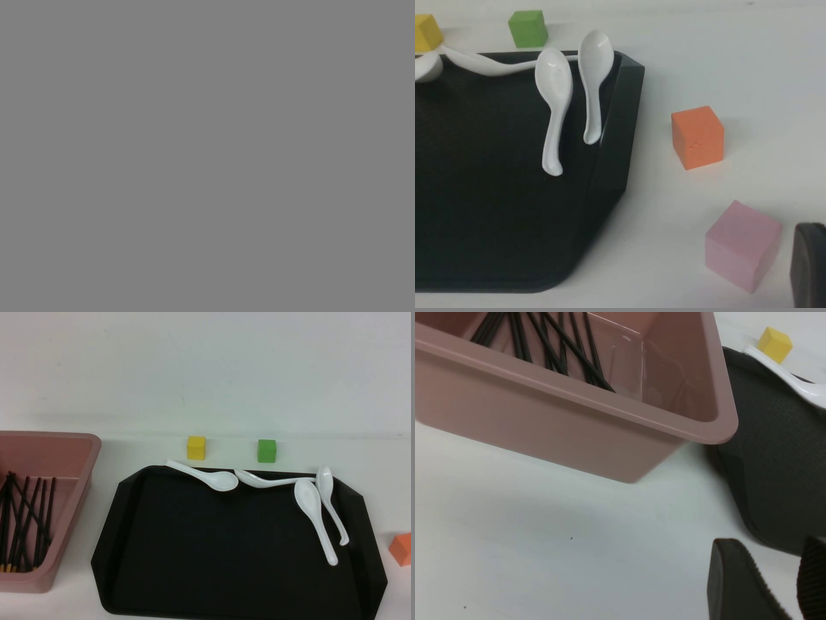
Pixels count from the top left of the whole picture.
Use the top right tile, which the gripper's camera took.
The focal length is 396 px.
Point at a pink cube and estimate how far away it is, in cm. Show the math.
Position in the image: (741, 244)
Edges: (722, 276), (761, 213)
Size in pixels = sqrt((761 - 722)^2 + (276 - 213)^2) = 74 px
Real size ≈ 4.5 cm
Distance from the camera = focal length * real size / size in pixels = 396 * 4.5 / 74 = 24.1 cm
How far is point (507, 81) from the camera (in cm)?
42.4
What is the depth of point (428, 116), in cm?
38.5
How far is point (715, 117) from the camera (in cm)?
30.3
